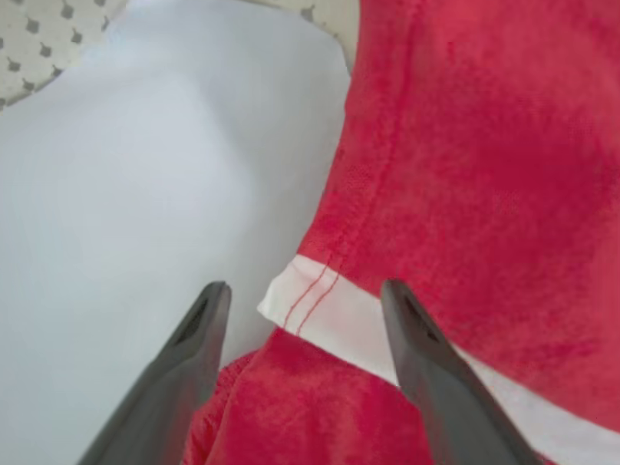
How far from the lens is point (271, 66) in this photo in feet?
0.532

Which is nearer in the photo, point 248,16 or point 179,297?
point 248,16

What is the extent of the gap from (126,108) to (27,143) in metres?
0.044

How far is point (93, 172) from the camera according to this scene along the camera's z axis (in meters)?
0.164

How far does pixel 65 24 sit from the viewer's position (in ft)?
0.465

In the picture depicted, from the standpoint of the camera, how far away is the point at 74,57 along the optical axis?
15.5 cm

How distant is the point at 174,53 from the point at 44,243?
99 millimetres

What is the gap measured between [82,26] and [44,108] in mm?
38

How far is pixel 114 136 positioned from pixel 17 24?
51mm

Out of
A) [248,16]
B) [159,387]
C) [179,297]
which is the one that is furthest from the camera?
[179,297]

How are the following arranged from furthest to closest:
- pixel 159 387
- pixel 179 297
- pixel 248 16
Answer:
pixel 179 297 > pixel 248 16 > pixel 159 387

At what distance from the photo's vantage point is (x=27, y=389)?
153mm

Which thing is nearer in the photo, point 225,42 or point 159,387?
point 159,387

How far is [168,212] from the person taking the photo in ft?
0.557

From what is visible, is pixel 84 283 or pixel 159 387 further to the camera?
pixel 84 283

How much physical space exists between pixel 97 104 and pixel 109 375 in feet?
0.400

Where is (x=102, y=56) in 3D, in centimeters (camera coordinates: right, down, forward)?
(-8.7, -7.4, 15.8)

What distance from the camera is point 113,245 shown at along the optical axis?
0.546ft

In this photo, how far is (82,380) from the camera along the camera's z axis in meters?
0.160

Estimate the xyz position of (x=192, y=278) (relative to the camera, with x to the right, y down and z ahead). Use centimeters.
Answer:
(-5.5, 2.1, 17.2)

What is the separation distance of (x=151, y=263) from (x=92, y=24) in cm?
10.0

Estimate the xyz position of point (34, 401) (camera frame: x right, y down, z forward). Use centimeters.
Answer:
(-12.2, 7.5, 15.3)

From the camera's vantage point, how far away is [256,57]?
0.161 metres
